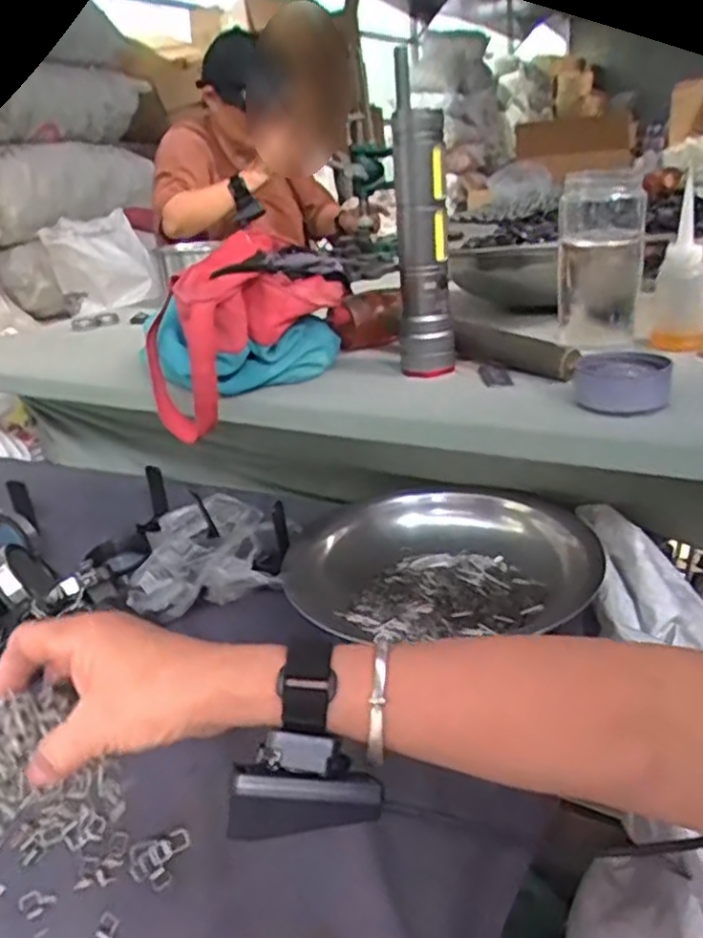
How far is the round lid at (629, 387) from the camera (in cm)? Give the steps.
Edges: (573, 384), (671, 384)
True size ≈ 7.4 cm
Size in pixels = 671 - 573 = 98 px
Focal length ≈ 720 px
Distance from the camera = focal length × true size / size in pixels = 720 × 7.4 / 98 = 54.4 cm
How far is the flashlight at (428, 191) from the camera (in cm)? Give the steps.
Edges: (405, 47), (418, 376)
True size ≈ 28.3 cm
Size in pixels = √((418 - 405)² + (376 - 47)²) = 329 px
Distance from the camera = focal length × true size / size in pixels = 720 × 28.3 / 329 = 61.9 cm
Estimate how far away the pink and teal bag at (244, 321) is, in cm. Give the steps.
Edges: (176, 437), (339, 281)
True size ≈ 21.0 cm
Size in pixels = √((339 - 176)² + (437 - 281)²) = 226 px
Distance from the camera = focal length × true size / size in pixels = 720 × 21.0 / 226 = 66.9 cm
